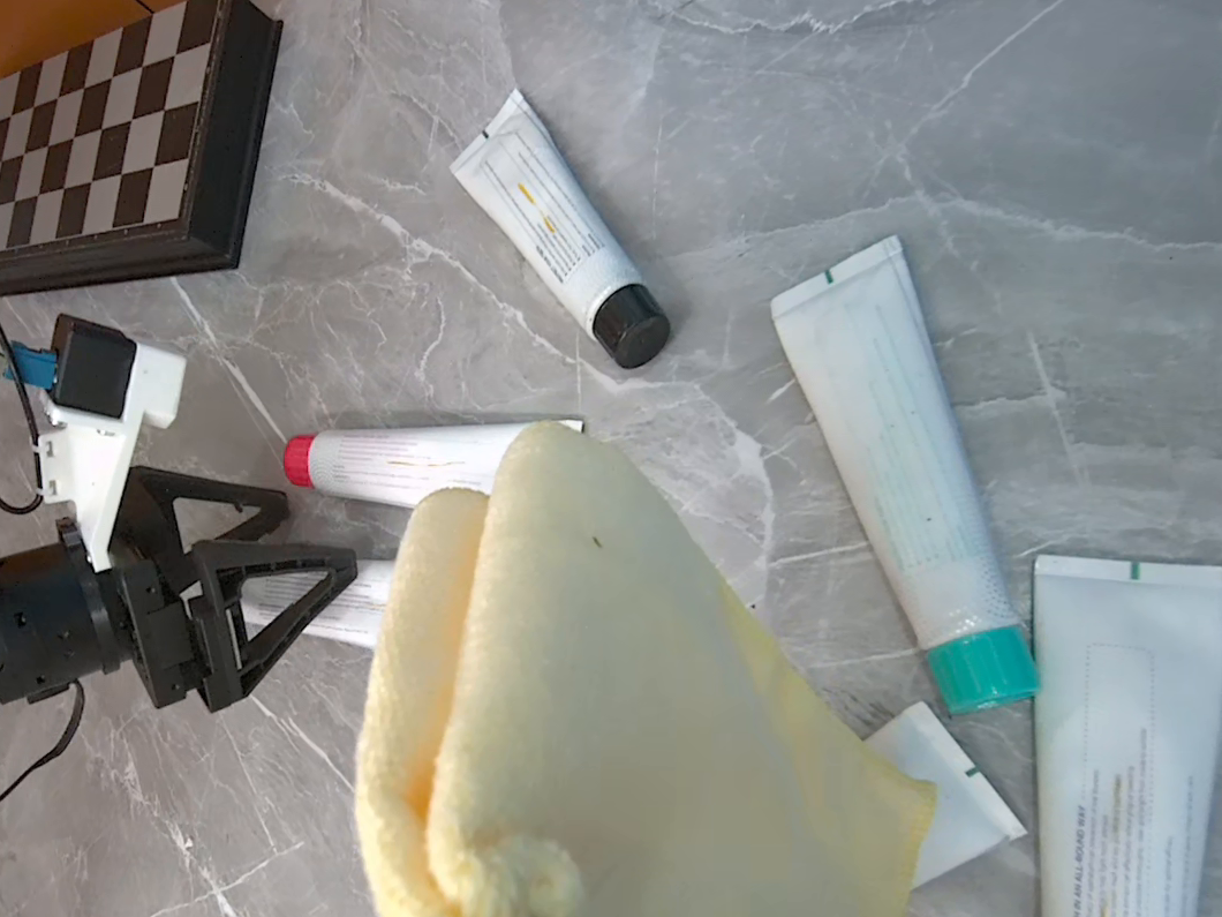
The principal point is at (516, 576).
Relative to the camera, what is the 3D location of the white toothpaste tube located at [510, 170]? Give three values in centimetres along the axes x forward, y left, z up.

(38.0, -0.3, 17.7)

